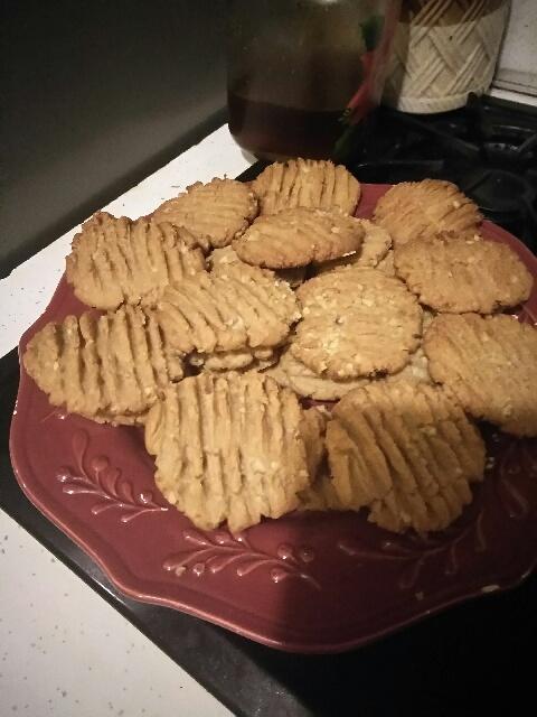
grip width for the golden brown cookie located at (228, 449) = 3 inches
